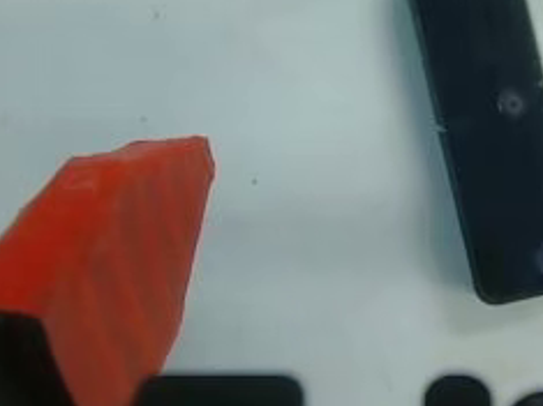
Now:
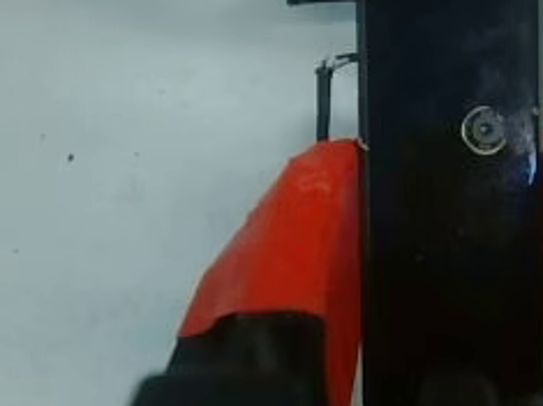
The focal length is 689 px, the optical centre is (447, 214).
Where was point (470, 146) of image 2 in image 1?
moved
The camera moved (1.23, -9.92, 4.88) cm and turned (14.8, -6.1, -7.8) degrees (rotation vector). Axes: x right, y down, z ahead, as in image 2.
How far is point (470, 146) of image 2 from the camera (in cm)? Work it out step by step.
Match in image 1: it moved, so can't triangulate
Estimated depth ≈ 10.5 cm
